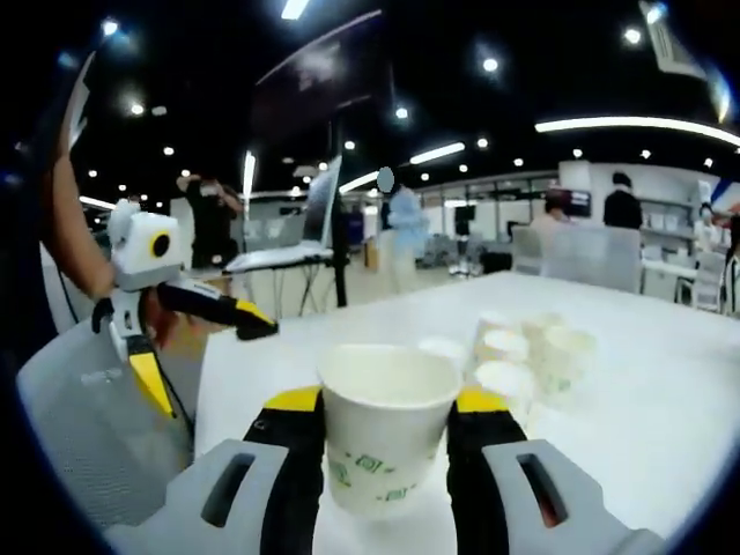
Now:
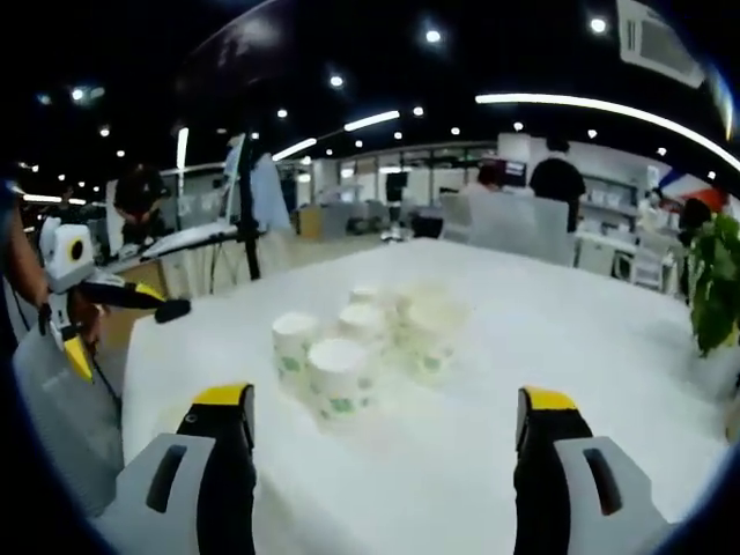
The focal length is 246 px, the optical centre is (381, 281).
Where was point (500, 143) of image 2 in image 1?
[561, 172]
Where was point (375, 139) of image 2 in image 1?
[441, 172]
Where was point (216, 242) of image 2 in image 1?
[307, 264]
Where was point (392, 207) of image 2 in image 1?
[460, 241]
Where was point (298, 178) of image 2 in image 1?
[365, 210]
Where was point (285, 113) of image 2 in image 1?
[352, 145]
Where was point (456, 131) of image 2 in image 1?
[519, 162]
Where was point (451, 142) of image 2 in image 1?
[514, 174]
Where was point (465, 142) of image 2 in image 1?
[528, 173]
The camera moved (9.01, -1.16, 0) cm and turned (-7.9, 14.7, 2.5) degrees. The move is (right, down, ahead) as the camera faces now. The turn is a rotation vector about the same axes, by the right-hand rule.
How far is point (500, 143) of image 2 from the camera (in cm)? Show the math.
Same point in image 1: (561, 172)
Lens distortion: too large to triangulate
Depth ≈ 397.8 cm
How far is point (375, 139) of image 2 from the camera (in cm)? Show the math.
Same point in image 1: (441, 172)
Lens distortion: too large to triangulate
Depth ≈ 487.6 cm
